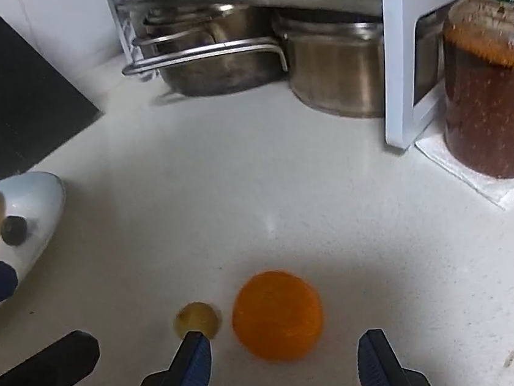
Would a 24 millimeters slot accommodate the large round orange located at [276, 320] widthwise?
Nope
